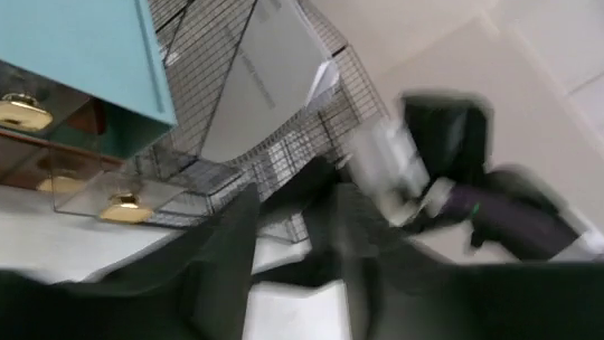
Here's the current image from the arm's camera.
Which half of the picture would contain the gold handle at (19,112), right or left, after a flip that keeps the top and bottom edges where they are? right
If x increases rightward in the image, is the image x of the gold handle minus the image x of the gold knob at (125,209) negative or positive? negative
